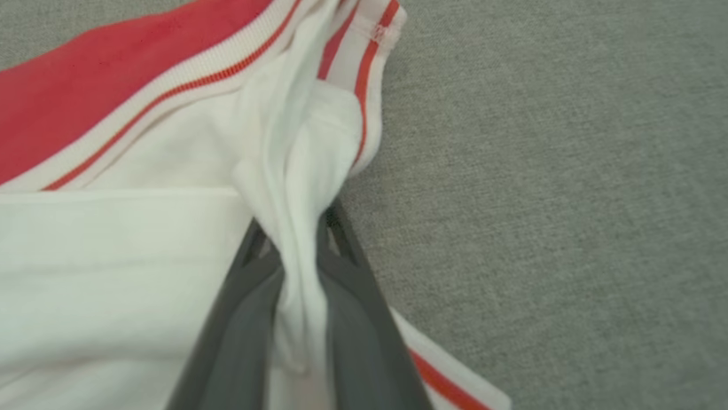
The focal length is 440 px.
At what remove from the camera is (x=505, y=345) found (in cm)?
12.6

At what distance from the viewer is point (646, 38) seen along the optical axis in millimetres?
182

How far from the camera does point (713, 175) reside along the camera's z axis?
0.157 meters

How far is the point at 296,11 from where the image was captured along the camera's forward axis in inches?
4.38

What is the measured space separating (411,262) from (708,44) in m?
0.151

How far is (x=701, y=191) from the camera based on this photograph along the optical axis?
15.4cm

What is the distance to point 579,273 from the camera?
0.450ft

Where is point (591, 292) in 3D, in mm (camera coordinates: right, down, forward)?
(62, 24, 135)

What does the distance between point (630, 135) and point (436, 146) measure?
0.215ft

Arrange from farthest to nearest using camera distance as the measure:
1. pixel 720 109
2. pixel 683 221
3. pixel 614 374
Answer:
pixel 720 109 → pixel 683 221 → pixel 614 374

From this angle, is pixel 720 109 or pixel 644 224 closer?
pixel 644 224

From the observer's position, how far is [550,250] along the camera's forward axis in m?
0.139

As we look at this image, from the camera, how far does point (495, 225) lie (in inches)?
5.49

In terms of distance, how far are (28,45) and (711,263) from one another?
0.246 m

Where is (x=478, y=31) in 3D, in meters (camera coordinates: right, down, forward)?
(0.044, -0.067, 0.173)

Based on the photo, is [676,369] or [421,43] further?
[421,43]

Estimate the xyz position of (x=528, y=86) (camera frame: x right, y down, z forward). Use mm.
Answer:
(57, -42, 164)

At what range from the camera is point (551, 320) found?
13.1 centimetres

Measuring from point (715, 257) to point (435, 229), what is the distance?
0.263ft

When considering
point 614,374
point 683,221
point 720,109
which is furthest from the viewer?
point 720,109

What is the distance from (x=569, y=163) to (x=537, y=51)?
0.048 metres

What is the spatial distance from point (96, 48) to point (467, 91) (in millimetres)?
137
